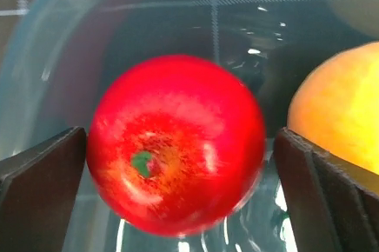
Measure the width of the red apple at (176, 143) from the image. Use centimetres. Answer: 7.1 cm.
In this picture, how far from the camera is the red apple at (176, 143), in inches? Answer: 4.9 in.
